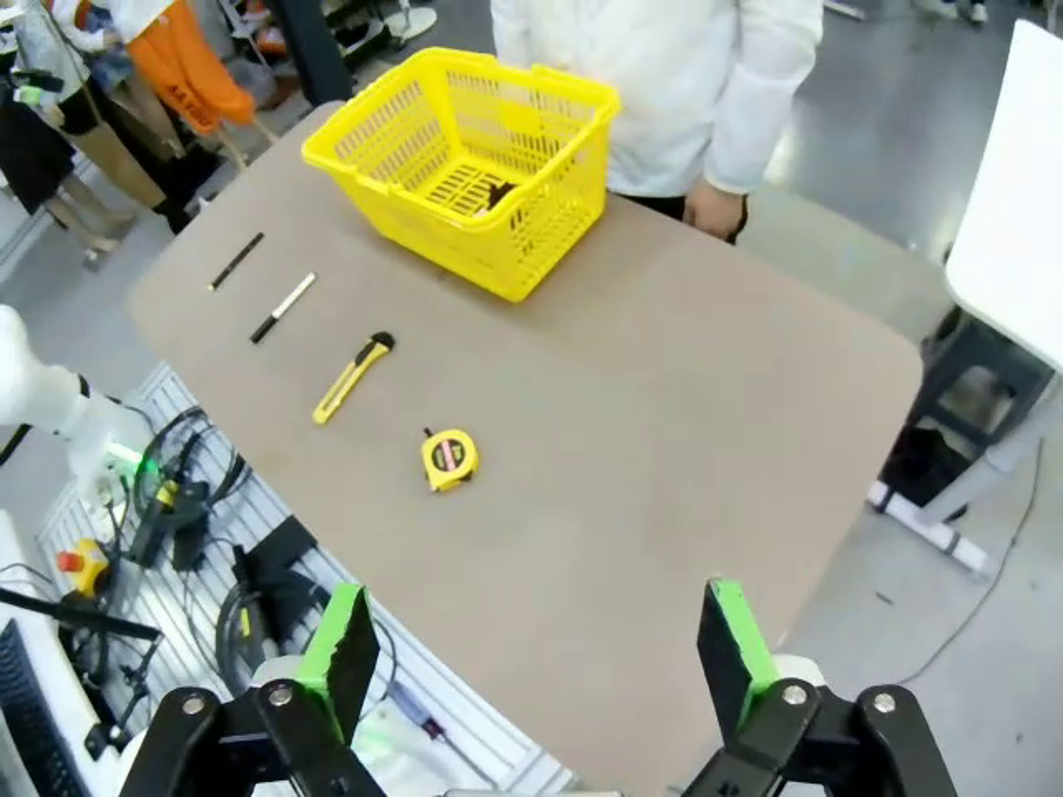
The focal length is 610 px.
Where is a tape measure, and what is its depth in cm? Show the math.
Position in the image: (449, 452)
Endpoints: (450, 430), (450, 488)
Apparent size = 488 − 430 = 58 px
Actual size ≈ 6.4 cm
Distance from the camera = focal length × actual size ÷ apparent size = 610 × 6.4 ÷ 58 = 67.3 cm
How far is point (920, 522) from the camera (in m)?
1.316
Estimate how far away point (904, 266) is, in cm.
172.2
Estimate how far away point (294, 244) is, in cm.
89.7
